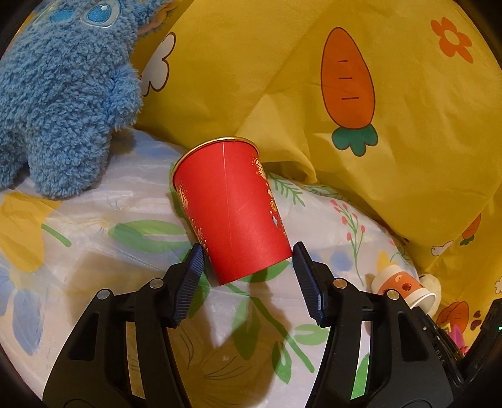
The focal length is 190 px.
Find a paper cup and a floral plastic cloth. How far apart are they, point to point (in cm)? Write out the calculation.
Paper cup: pixel (220, 183), depth ≈ 10.8 cm
Floral plastic cloth: pixel (248, 345), depth ≈ 10.2 cm
Difference in the image plane ≈ 10.9 cm
Depth difference = 10.8 - 10.2 = 0.6 cm
Total distance = √(difference in the image plane² + depth difference²) = √(10.9² + 0.6²) = 10.9 cm
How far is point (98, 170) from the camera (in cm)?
11.3
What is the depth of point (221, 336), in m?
0.099
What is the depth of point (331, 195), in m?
0.265
